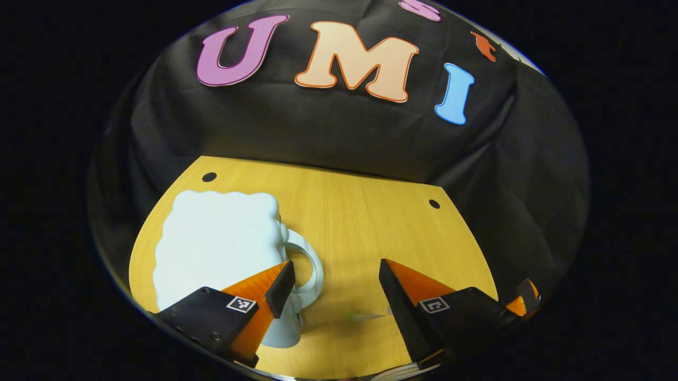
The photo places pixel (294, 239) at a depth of 25.8 cm.
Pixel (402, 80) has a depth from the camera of 39.0 cm.
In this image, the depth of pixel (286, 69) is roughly 34.7 cm.
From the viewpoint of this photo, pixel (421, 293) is 8.1 cm away.
